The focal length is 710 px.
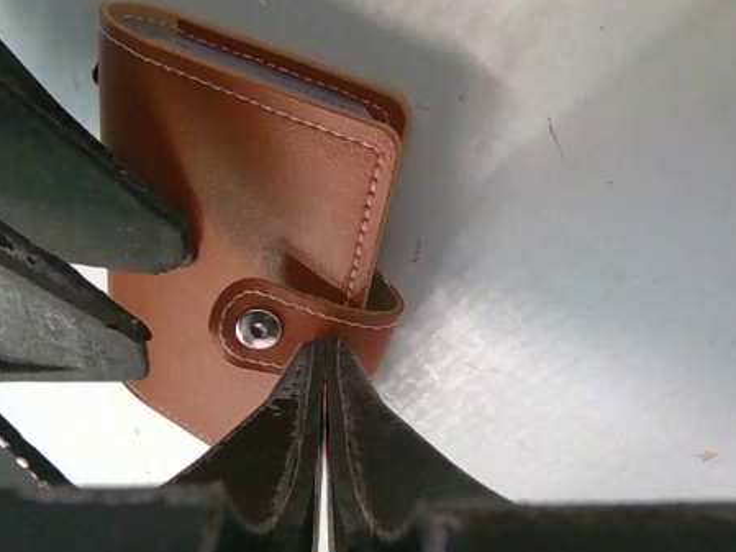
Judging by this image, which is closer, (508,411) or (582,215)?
(582,215)

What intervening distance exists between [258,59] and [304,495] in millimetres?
103

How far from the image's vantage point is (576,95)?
0.130m

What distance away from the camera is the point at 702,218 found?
0.131m

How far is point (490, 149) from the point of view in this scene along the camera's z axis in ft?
0.466

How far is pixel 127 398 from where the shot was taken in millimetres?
242

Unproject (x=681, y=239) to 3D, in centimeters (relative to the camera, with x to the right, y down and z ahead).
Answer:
(5.8, -0.7, 13.5)

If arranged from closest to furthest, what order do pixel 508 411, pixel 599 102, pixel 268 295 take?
1. pixel 599 102
2. pixel 268 295
3. pixel 508 411

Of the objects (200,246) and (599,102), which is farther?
(200,246)

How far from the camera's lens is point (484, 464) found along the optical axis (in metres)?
0.184

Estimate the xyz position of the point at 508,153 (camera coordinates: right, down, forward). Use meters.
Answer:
(0.027, -0.024, 0.141)

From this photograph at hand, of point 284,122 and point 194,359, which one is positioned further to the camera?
point 194,359

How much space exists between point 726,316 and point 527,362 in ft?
0.140

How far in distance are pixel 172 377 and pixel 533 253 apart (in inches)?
3.78

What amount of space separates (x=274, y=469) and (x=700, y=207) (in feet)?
0.304

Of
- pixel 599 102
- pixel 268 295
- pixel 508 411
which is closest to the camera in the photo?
pixel 599 102

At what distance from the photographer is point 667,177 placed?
5.13 inches

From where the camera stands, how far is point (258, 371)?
0.538 feet

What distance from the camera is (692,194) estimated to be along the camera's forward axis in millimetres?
130

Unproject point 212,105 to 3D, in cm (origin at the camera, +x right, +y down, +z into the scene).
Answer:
(-3.1, -3.4, 13.9)

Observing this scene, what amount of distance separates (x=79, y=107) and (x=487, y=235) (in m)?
0.113

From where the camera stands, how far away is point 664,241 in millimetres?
136

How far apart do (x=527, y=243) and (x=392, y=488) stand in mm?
84
